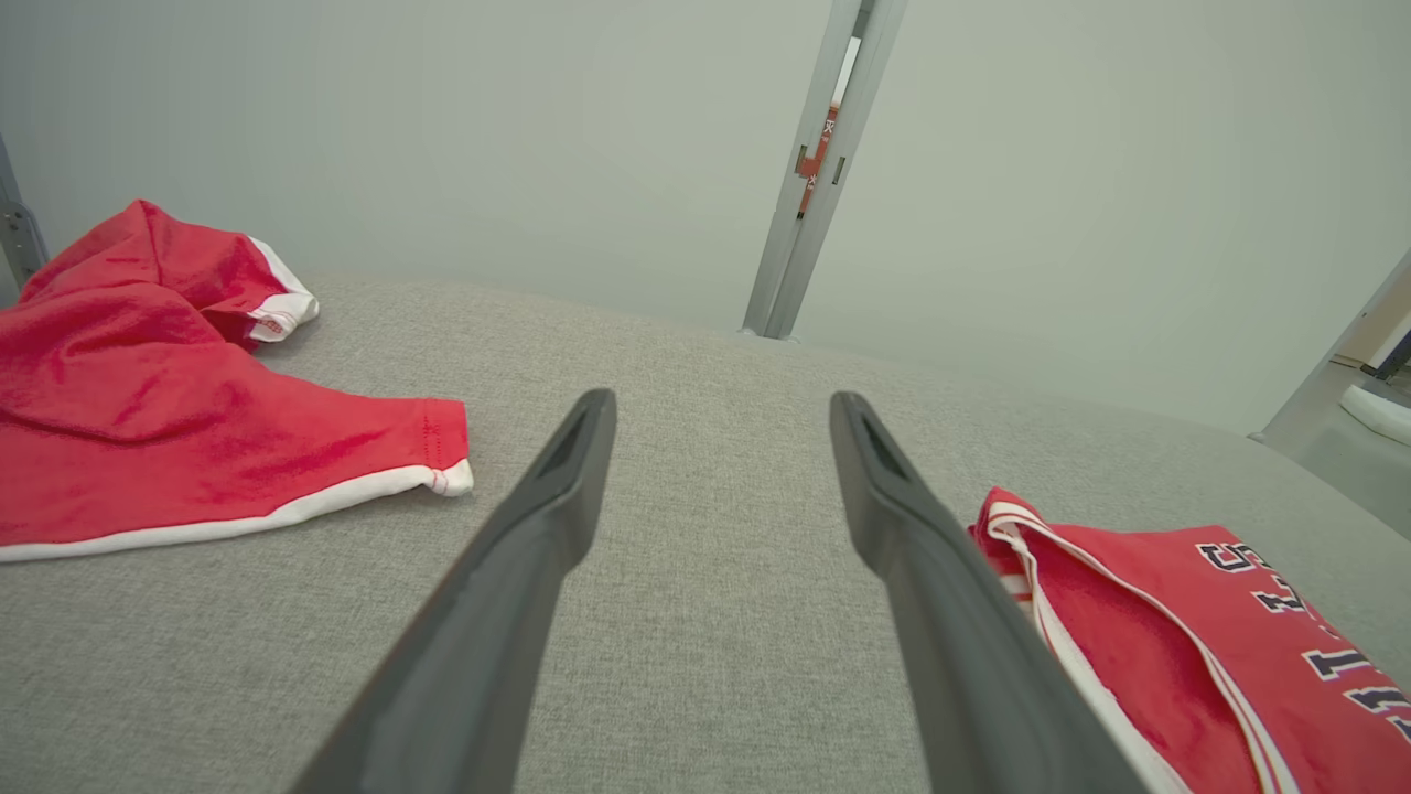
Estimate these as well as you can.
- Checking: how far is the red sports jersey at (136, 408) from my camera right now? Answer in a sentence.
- In camera coordinates, the red sports jersey at (136, 408) has a depth of 0.230 meters.
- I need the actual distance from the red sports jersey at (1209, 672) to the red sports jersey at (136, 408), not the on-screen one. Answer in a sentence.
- A string stretched from the red sports jersey at (1209, 672) to the red sports jersey at (136, 408) would measure 0.472 meters.
